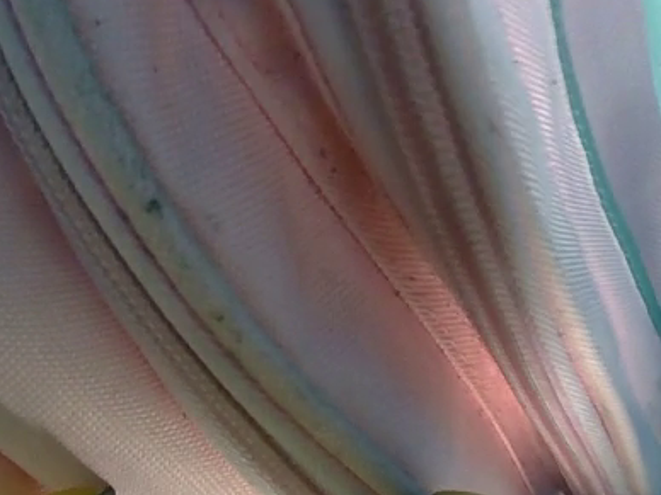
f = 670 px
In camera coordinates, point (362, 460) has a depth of ninety-three millimetres.
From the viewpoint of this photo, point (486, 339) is ninety-nine millimetres away.
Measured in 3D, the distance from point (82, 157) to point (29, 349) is twenty-six millimetres.
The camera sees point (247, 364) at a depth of eighty-four millimetres.
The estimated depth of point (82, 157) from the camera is seventy-three millimetres.
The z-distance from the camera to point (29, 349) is eighty millimetres.
